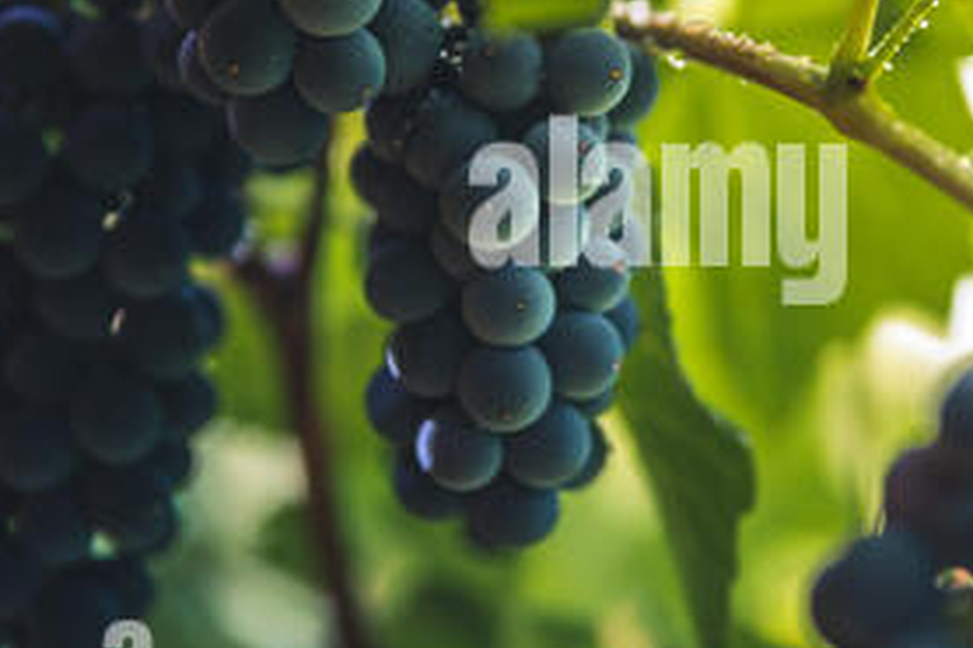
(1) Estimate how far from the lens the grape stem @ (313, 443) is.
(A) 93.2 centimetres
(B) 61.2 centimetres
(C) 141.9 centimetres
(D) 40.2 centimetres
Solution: D
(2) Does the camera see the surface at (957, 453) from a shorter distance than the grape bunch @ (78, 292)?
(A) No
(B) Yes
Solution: B
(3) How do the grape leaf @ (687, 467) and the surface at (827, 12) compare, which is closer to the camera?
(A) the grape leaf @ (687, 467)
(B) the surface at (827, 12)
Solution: A
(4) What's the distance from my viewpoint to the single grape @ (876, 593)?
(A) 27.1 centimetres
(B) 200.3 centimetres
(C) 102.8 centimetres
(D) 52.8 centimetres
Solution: A
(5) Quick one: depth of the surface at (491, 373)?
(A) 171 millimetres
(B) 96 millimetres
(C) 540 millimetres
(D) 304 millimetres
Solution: D
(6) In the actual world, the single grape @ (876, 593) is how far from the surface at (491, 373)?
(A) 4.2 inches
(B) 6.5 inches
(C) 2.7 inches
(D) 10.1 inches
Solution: C
